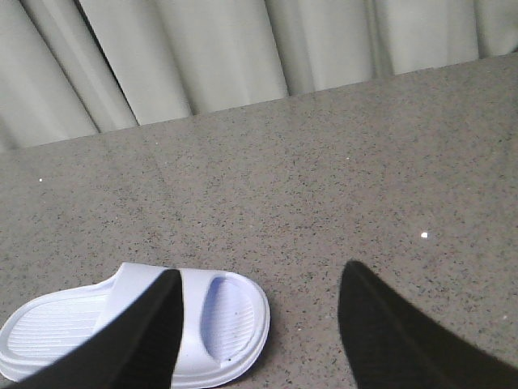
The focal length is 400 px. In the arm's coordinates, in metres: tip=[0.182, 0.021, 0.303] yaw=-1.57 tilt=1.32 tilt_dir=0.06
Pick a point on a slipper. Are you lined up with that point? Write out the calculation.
Slipper: pixel (225, 305)
Where the gripper would land if it went straight down: below the picture
Gap right in the picture ≈ -0.072 m
Gap up in the picture ≈ 0.136 m
Picture right, in the arm's axes = (cos(yaw), sin(yaw)) = (cos(-1.57), sin(-1.57)) = (0.001, -1.000)
Picture up, in the arm's axes = (-sin(yaw), cos(yaw)) = (1.000, 0.001)
Move = gap right × picture right + gap up × picture up = -0.072 × (0.001, -1.000) + 0.136 × (1.000, 0.001) = (0.136, 0.072) m
Target = tip + move = (0.182, 0.021) + (0.136, 0.072) = (0.318, 0.093) m
Distance to move = √(0.136² + 0.072²) = 0.154 m
Lined up (within 0.02 m)? 0.154 ≥ 0.02, so no
